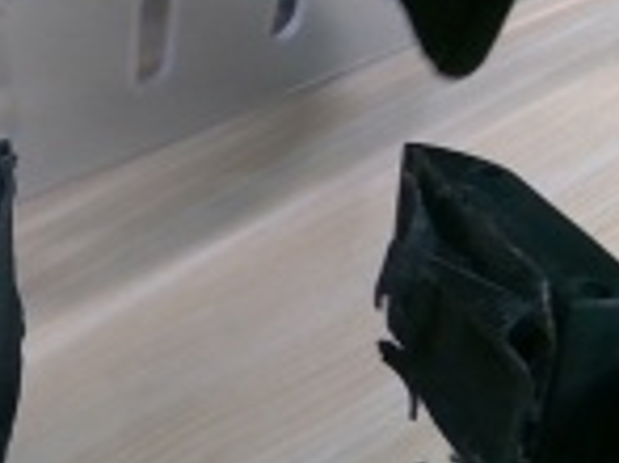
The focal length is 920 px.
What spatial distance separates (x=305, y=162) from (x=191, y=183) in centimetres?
3.3

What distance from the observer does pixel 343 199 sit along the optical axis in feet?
0.81

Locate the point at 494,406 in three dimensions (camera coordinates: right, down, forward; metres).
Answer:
(0.016, 0.016, 0.090)

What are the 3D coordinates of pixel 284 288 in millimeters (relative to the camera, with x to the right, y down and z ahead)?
(-7, 14, 225)

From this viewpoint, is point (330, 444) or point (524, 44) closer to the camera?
point (330, 444)

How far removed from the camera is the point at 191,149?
242 millimetres

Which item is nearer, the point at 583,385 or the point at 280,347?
the point at 583,385

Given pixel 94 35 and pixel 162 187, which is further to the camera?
pixel 162 187

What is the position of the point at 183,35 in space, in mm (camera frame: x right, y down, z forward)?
(-28, -44, 200)

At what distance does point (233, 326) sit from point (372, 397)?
0.04m

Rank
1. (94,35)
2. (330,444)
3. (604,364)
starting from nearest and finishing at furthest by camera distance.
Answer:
(604,364), (94,35), (330,444)

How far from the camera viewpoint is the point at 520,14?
0.31m

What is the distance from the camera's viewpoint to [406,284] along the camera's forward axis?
11.2 cm

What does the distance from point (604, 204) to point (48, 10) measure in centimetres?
16.9

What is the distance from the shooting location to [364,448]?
0.678 ft

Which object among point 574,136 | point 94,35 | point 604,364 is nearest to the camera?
point 604,364

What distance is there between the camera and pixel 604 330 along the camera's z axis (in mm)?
80

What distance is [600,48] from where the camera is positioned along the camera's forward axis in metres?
0.31

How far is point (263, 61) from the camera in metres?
0.23

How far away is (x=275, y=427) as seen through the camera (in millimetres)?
203

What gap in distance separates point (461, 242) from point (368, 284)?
13.5 cm

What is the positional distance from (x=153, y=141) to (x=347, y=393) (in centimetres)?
7.7
